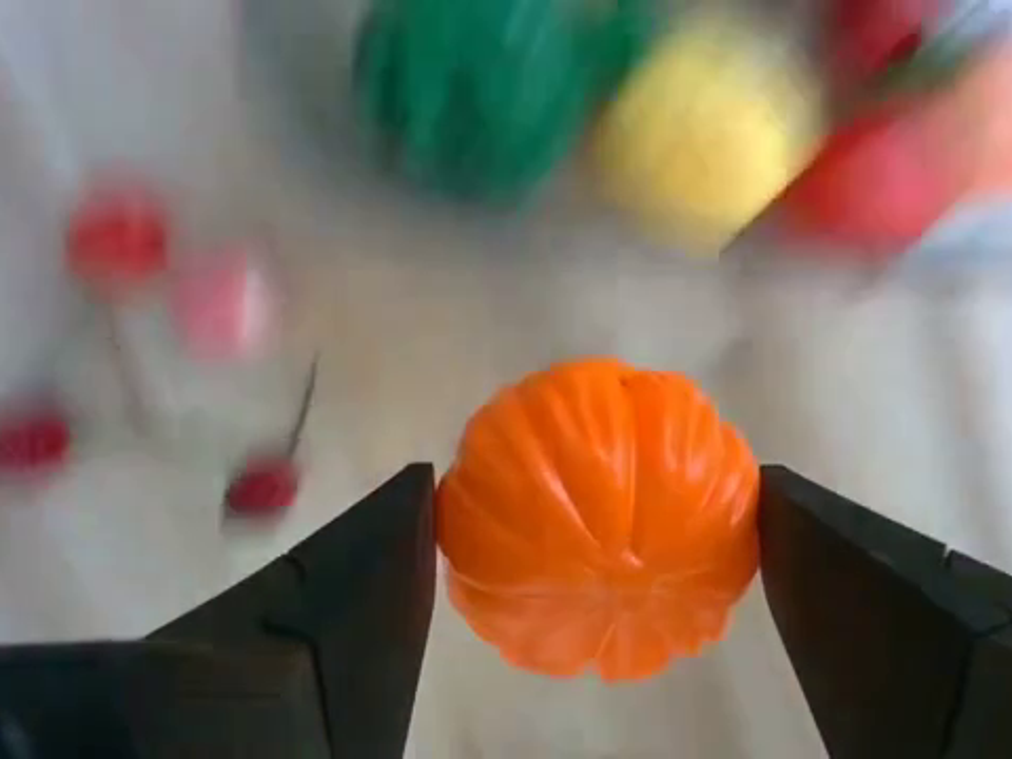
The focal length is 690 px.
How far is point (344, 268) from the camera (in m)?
0.20
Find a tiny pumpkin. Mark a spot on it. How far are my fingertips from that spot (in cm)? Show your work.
Where the fingertips would meet: at (616, 496), depth ≈ 10.9 cm
Tiny pumpkin: at (599, 481), depth ≈ 8.9 cm
Forward = object depth - fingertip depth = 8.9 - 10.9 = -2.0 cm
Right of the fingertips ≈ -0.4 cm
Down from the fingertips ≈ -0.5 cm
Distance = √(forward² + right² + down²) = √((-2.0)² + (-0.4)² + (-0.5)²) = 2.1 cm
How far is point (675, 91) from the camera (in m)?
0.17
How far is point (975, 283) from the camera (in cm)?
24.9
